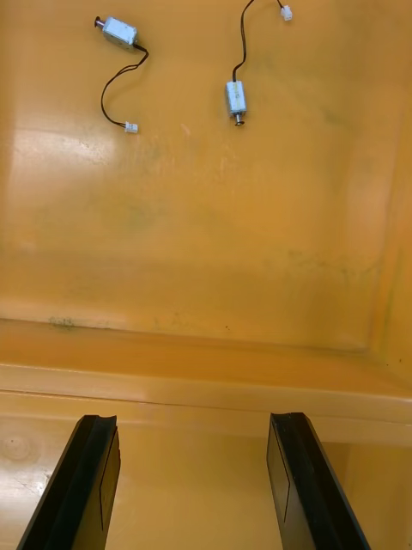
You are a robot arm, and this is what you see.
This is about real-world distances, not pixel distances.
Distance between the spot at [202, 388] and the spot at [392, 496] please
15.1 centimetres
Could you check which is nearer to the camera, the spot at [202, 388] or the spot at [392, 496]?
The spot at [202, 388]
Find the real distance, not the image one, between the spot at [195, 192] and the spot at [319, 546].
20.5 centimetres
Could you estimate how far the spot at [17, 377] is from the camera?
17.7 centimetres
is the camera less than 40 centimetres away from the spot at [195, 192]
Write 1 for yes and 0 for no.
1
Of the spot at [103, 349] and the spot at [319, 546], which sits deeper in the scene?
The spot at [103, 349]
